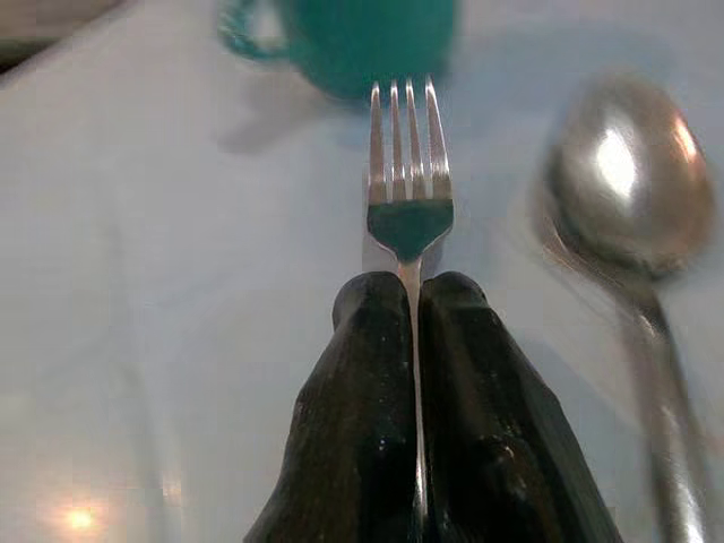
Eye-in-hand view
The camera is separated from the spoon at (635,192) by 113 mm.
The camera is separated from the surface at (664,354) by 99 mm.
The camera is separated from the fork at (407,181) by 138 mm.
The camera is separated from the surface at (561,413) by 66 mm.
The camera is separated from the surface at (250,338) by 121 mm.
